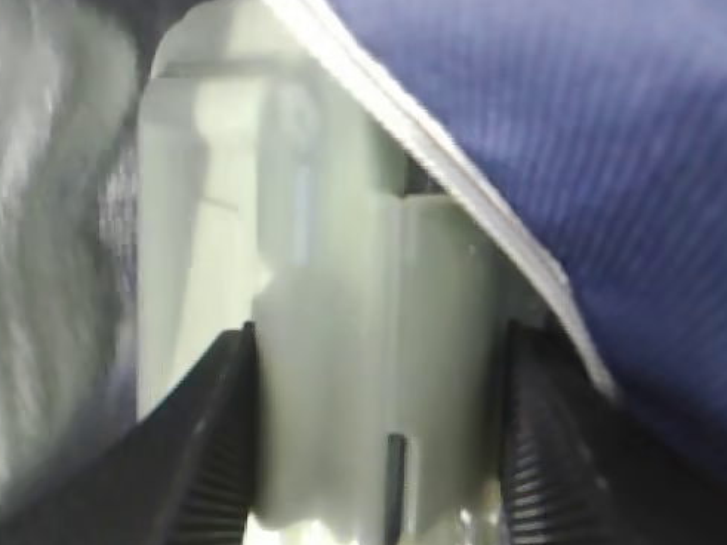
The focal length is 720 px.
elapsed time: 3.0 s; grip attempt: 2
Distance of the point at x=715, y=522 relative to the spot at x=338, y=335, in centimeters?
4.6cm
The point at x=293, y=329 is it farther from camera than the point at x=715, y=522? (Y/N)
Y
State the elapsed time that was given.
The elapsed time given is 3.0 s.
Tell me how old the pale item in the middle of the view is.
Can't tell from a photo.
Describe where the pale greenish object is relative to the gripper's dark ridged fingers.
The pale greenish object is between the two dark ridged fingers.
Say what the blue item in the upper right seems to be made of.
It seems to be made of woven fabric.
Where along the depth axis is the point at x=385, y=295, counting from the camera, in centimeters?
8.9cm
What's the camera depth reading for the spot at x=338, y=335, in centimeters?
9.4cm
